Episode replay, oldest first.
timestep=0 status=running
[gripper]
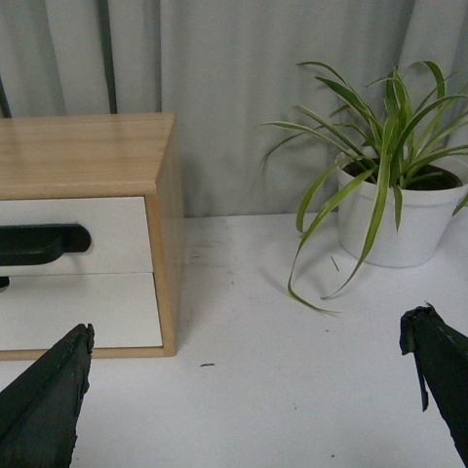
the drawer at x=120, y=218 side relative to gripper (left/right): Left
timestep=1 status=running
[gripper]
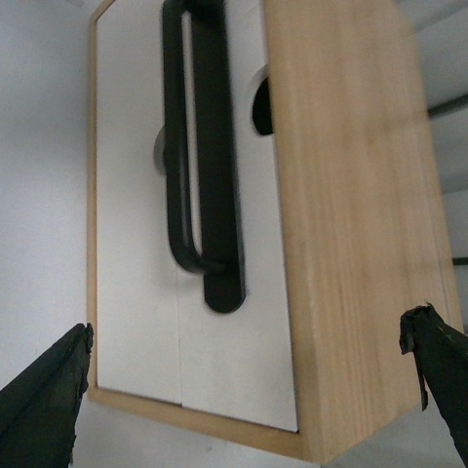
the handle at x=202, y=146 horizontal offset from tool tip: 8 mm to the left
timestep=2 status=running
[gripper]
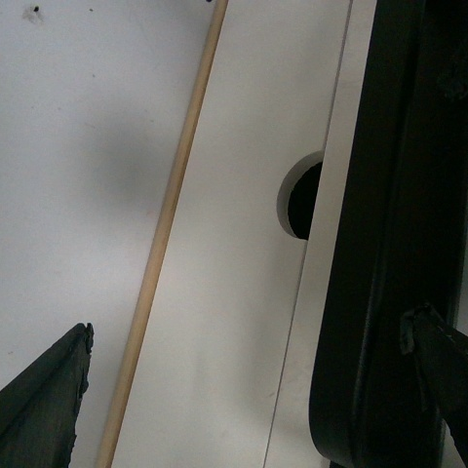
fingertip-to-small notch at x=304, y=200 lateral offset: 37 mm to the right
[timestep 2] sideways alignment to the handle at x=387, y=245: 39 mm to the right
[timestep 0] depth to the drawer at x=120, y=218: 340 mm
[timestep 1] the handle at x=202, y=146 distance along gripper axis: 131 mm
